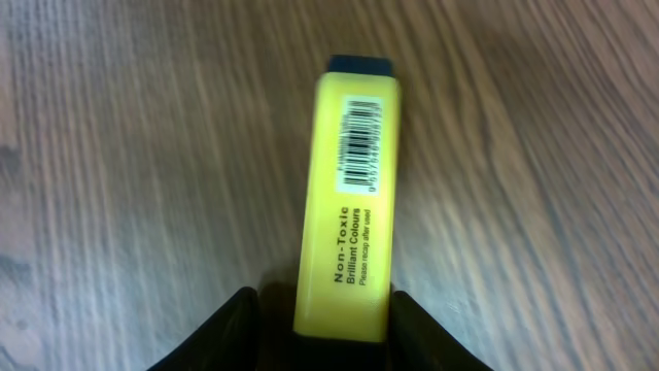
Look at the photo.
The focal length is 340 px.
Measure the spot at (599,253) to the spot at (414,208), straight line. Give it in inches. -> 2.3
Measure the spot at (272,80) to the spot at (337,123), straight line. Give it in inches. -> 1.4
Measure the spot at (530,257) to the spot at (400,302), straight line. Give it in inches. -> 2.0
How far into the scene is the spot at (272,80), counting from the camera in inches? -> 4.5
Pick the farther one: the spot at (400,302) or the spot at (414,208). -> spot at (414,208)
